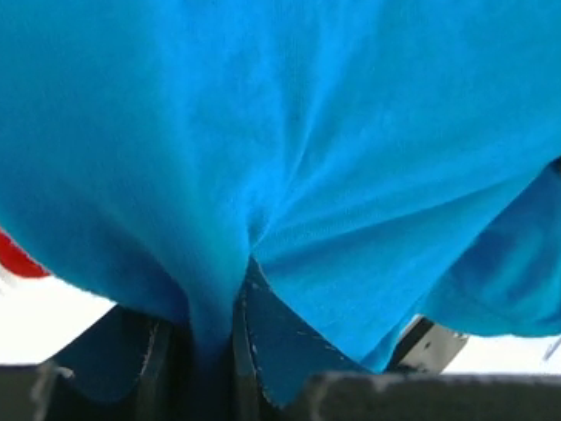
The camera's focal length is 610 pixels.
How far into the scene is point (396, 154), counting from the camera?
16.2 cm

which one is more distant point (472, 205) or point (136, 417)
point (472, 205)

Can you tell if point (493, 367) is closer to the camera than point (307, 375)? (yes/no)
no

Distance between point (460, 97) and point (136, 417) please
13.8 cm

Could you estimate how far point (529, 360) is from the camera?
67.7 cm

